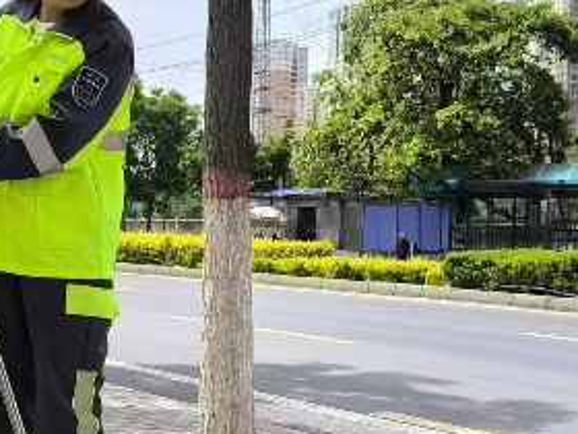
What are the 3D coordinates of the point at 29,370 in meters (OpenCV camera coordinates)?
(-0.75, 0.44, 3.54)

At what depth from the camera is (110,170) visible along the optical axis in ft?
11.1

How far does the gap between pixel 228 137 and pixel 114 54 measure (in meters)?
2.14

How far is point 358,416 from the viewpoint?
8.05 meters

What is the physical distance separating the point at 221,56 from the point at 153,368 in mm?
5085

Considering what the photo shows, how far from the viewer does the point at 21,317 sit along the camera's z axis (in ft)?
11.4

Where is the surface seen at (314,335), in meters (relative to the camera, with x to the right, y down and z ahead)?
(0.27, 1.25, 13.15)

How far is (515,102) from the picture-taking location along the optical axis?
122ft

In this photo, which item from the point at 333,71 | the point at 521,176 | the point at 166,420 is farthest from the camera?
the point at 333,71

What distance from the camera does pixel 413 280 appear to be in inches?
875

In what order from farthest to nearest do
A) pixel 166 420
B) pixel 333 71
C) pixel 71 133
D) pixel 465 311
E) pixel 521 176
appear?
pixel 333 71 > pixel 521 176 > pixel 465 311 > pixel 166 420 > pixel 71 133

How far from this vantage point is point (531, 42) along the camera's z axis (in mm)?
37556

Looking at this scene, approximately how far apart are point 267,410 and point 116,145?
4.97m

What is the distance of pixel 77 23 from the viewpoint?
131 inches

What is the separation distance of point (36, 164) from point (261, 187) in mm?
52120

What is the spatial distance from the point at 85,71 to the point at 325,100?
38.4 m

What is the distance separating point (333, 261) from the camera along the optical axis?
2409 centimetres

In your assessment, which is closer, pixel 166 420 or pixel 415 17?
pixel 166 420

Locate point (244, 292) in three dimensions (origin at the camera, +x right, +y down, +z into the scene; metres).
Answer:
(-0.20, 0.33, 5.51)

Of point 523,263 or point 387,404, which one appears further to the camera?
point 523,263

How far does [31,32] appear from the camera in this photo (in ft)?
11.1

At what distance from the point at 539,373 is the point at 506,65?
27296 millimetres

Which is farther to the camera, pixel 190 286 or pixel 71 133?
pixel 190 286
